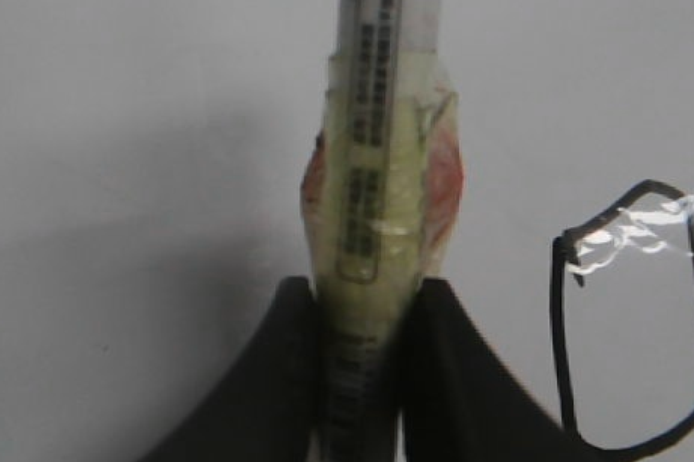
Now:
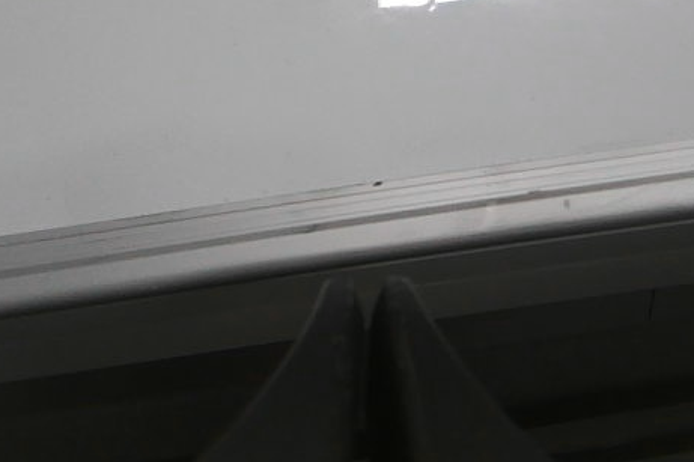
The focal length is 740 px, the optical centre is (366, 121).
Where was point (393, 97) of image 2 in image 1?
out of view
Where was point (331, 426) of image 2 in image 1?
on the gripper
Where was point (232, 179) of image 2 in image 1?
out of view
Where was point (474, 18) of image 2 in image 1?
out of view
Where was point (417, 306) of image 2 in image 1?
on the gripper
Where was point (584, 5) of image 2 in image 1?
out of view
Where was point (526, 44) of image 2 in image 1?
out of view
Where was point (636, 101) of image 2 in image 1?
out of view
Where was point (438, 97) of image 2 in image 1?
out of view
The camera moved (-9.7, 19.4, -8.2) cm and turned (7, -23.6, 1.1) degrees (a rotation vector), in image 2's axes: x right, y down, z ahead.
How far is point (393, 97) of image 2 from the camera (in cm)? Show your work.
Same point in image 1: out of view, so can't triangulate
Estimated depth: about 21.1 cm
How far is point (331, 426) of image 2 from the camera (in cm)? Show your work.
Same point in image 1: it moves with the camera, so can't triangulate
Estimated depth: about 7.4 cm
